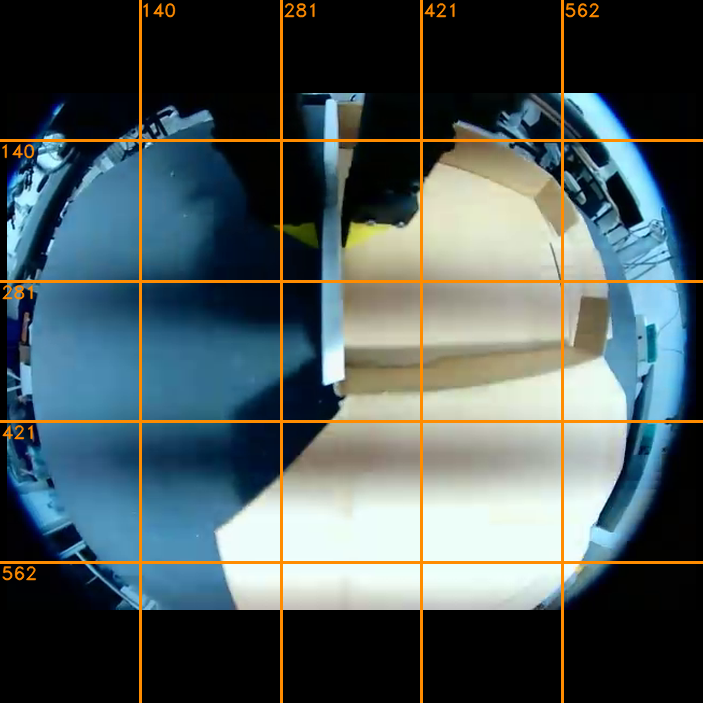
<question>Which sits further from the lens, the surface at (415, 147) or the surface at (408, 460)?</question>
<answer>the surface at (408, 460)</answer>
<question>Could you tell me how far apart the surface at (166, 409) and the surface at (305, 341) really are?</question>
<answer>3.5 inches</answer>
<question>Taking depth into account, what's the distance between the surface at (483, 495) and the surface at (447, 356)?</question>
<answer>3.9 inches</answer>
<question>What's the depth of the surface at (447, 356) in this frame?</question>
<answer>4.0 inches</answer>
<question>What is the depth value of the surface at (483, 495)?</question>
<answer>3.6 inches</answer>
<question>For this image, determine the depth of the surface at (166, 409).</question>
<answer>3.7 inches</answer>
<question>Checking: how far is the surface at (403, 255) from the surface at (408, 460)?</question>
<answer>4.1 inches</answer>
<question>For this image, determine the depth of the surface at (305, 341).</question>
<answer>4.0 inches</answer>
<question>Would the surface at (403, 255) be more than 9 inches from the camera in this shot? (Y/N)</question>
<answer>N</answer>
